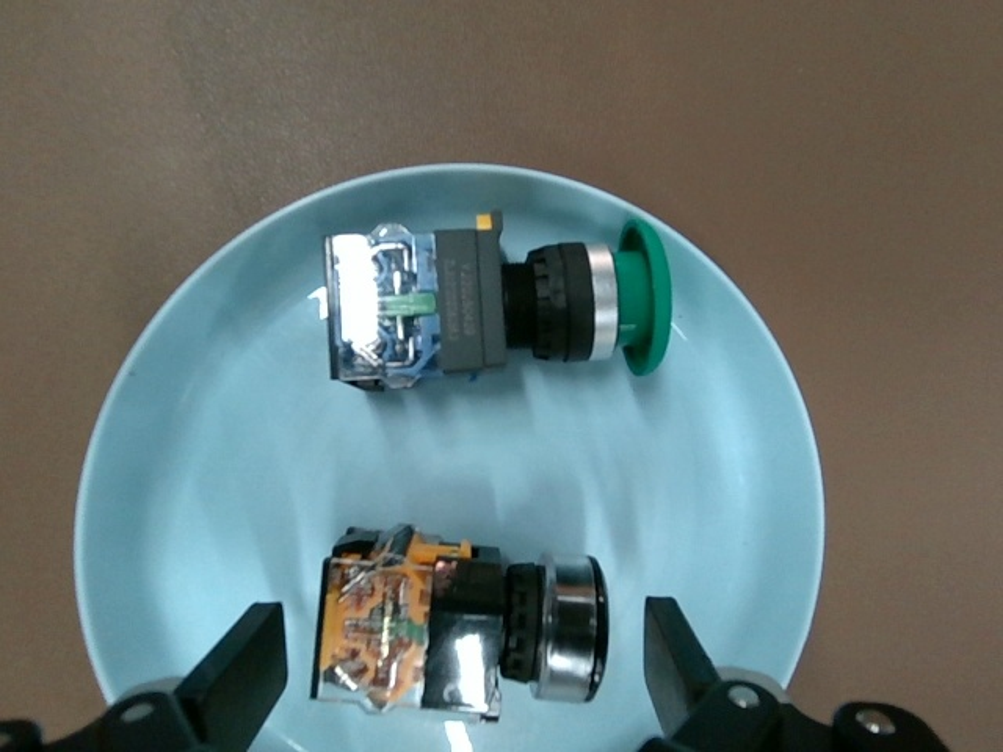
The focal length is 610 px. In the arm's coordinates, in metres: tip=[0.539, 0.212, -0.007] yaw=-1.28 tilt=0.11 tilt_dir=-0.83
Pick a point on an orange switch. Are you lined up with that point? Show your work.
Orange switch: pixel (455, 629)
Spot straight below the gripper: (468, 612)
Offset right in the picture: about -0.003 m
Offset up in the picture: about 0.006 m (measured in the arm's xy plane; from this camera angle, the point appears below the landing spot)
Picture right, in the arm's axes = (cos(yaw), sin(yaw)) = (cos(-1.28), sin(-1.28)) = (0.287, -0.958)
Picture up, in the arm's axes = (-sin(yaw), cos(yaw)) = (0.958, 0.287)
Move = offset right * picture right + offset up * picture up = -0.003 * (0.287, -0.958) + 0.006 * (0.958, 0.287) = (0.005, 0.005) m
Goal = tip + move = (0.539, 0.212) + (0.005, 0.005) = (0.544, 0.217) m
Distance to move = sqrt(0.005^2 + 0.005^2) = 0.007 m
Lined up (within 0.02 m)? 0.007 < 0.02, so yes
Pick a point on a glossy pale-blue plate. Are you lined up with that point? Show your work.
Glossy pale-blue plate: pixel (188, 408)
Spot straight below the gripper: (468, 612)
Offset right in the picture: about -0.069 m
Offset up in the picture: about 0.057 m
Picture right, in the arm's axes = (cos(yaw), sin(yaw)) = (cos(-1.28), sin(-1.28)) = (0.287, -0.958)
Picture up, in the arm's axes = (-sin(yaw), cos(yaw)) = (0.958, 0.287)
Move = offset right * picture right + offset up * picture up = -0.069 * (0.287, -0.958) + 0.057 * (0.958, 0.287) = (0.035, 0.082) m
Goal = tip + move = (0.539, 0.212) + (0.035, 0.082) = (0.574, 0.294) m
Distance to move = sqrt(0.035^2 + 0.082^2) = 0.089 m
Lined up (within 0.02 m)? 0.089 >= 0.02, so no
